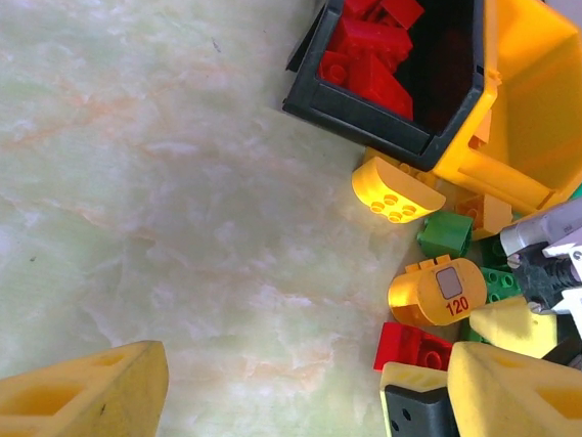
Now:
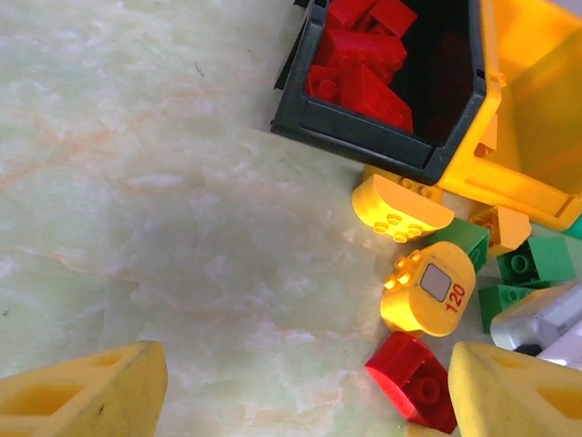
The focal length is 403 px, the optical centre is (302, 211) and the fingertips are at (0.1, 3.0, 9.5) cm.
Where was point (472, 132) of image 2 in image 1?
[467, 124]
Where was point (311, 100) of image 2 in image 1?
[322, 83]
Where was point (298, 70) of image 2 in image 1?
[313, 53]
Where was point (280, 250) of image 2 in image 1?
[284, 221]
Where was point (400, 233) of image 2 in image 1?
[394, 214]
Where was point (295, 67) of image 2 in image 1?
[310, 50]
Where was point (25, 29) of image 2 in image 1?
out of view
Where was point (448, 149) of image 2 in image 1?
[444, 139]
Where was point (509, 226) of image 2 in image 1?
[493, 213]
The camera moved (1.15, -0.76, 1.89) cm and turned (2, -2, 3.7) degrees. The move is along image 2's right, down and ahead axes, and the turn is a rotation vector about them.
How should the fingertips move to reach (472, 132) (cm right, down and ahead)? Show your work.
Match in image 1: (467, 124)
Lens distortion: small
Corrected for the turn = (467, 124) rotated by (-2, 2, -3.7) degrees = (477, 126)
Disparity in y = 126 - 132 = -6 px, too small to triangulate
Estimated depth ≈ 26.0 cm
Right of the camera = (x - centre x) * depth / focal length = (472 - 302) * 26.0 / 403 = 11.0 cm
Down from the camera = (y - centre y) * depth / focal length = (132 - 211) * 26.0 / 403 = -5.1 cm
Offset = (right, down, depth) - fingertips = (11.0, -5.1, 26.0) - (0.1, 3.0, 9.5) = (10.9, -8.1, 16.5) cm
If I closed now, would that point be between the fingertips? no
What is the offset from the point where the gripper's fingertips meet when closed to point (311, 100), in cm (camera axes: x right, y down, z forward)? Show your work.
Match in image 1: (322, 83)
Lens distortion: small
Corrected for the turn = (322, 83) rotated by (-2, 2, -3.7) degrees = (328, 97)
Disparity in x = 328 - 311 = 17 px
Pixels from centre = 328 - 302 = 26 px
Depth = (focal length * move right - pixels from centre * move ahead) / disparity = (403 * 1.15 - 26 * 1.89) / 17 = (463.45 - 49.14) / 17 = 414.31 / 17 = 24.4 cm
Right of the camera = (x - centre x) * depth / focal length = (311 - 302) * 24.4 / 403 = 0.5 cm
Down from the camera = (y - centre y) * depth / focal length = (100 - 211) * 24.4 / 403 = -6.7 cm
Offset = (right, down, depth) - fingertips = (0.5, -6.7, 24.4) - (0.1, 3.0, 9.5) = (0.4, -9.7, 14.9) cm
If I closed now, would that point be between the fingertips? no
